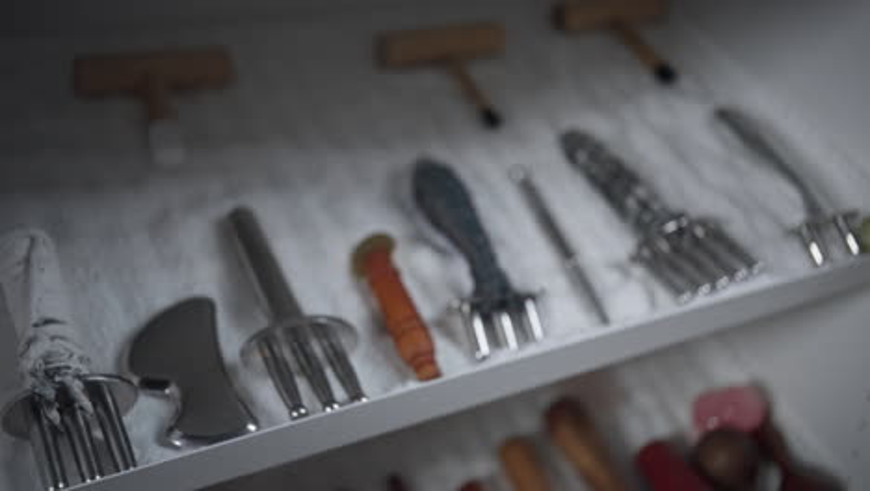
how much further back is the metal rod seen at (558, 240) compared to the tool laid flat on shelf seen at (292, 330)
5.4 in

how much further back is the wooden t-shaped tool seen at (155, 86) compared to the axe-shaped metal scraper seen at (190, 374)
6.1 in

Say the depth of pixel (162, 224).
33.1 in

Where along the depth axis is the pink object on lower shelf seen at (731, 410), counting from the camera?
34.9 in

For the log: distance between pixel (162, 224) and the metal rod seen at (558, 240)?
11.4 in

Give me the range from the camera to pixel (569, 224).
35.3 in

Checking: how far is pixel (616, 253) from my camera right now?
34.8 in

